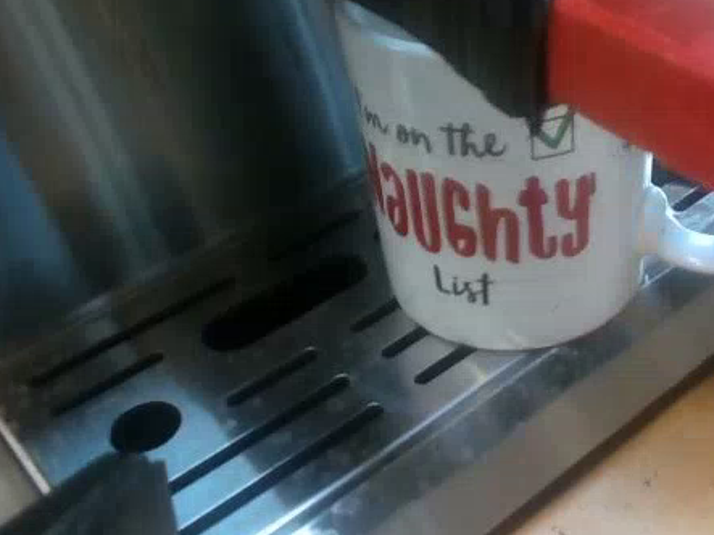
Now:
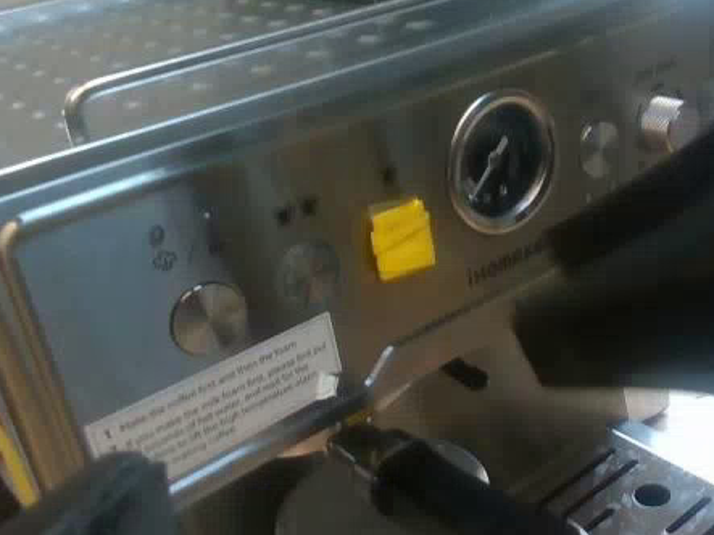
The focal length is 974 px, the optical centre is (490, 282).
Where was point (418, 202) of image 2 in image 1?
out of view
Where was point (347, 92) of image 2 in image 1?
out of view
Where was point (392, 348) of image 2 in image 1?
out of view
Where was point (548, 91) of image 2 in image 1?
out of view
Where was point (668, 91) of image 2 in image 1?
out of view
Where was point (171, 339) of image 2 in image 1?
out of view
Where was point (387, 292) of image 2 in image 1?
out of view
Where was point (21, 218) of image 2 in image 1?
out of view
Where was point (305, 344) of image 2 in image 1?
out of view
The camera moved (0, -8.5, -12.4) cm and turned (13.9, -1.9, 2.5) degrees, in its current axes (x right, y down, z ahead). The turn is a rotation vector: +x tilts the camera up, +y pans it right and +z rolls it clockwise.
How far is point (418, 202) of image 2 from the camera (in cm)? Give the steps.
Same point in image 1: out of view, so can't triangulate
Depth: about 28.2 cm
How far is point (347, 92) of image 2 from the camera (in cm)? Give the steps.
Same point in image 1: out of view, so can't triangulate
Depth: about 25.8 cm
